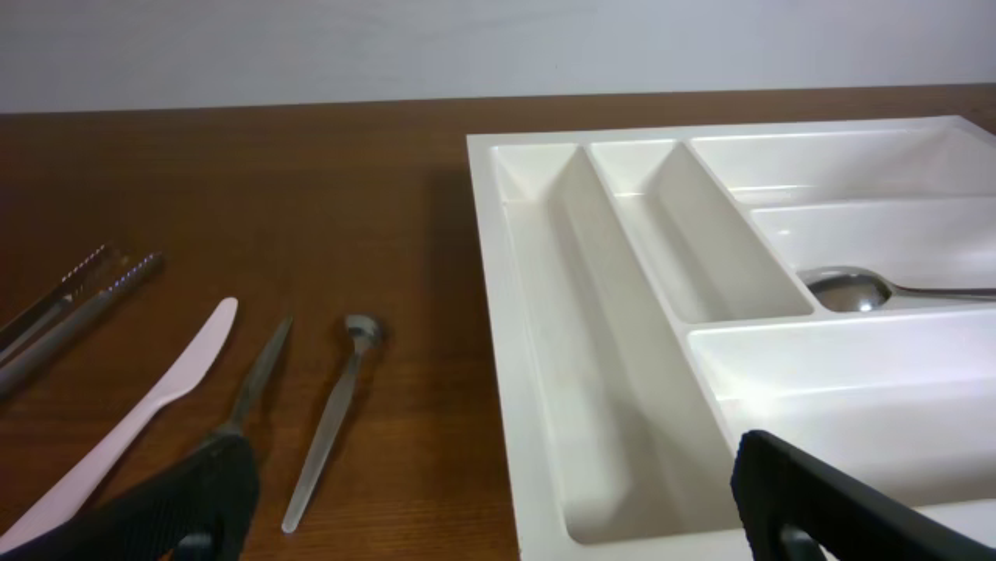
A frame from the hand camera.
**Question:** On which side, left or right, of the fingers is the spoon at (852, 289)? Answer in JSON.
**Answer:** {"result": "right"}

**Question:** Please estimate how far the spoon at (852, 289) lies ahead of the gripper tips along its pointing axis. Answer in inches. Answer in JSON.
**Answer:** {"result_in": 9}

